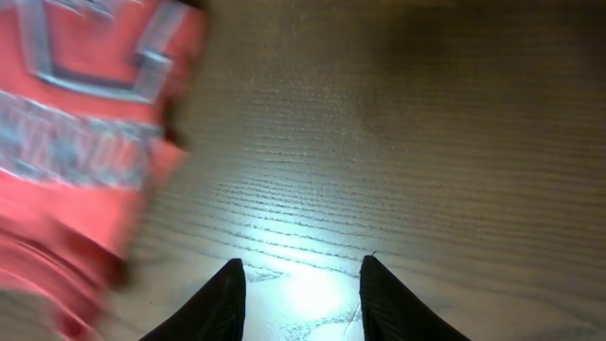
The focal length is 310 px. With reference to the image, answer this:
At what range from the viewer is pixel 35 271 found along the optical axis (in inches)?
9.71

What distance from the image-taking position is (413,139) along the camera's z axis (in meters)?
0.185

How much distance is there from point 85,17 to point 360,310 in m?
0.268

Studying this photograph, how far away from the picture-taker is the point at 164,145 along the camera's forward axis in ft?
0.691

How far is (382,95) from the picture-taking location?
7.23 inches

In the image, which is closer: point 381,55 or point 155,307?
point 381,55

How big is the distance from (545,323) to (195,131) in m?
0.256

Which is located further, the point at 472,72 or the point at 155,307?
the point at 155,307

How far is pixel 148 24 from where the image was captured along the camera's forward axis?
0.645 ft

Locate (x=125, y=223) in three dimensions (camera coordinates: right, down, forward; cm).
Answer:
(-12.8, 4.0, 22.4)

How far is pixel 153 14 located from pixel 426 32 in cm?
16.9

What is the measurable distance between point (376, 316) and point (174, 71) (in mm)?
189

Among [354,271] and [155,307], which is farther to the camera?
[155,307]

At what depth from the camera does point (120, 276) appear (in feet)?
0.780

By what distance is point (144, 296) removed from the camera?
23.7cm

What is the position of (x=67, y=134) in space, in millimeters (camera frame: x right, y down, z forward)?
(-166, -25, 217)

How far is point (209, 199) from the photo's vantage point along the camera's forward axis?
214 millimetres

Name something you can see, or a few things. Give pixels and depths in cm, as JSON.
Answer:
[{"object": "shirt", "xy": [77, 142], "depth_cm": 21.7}]
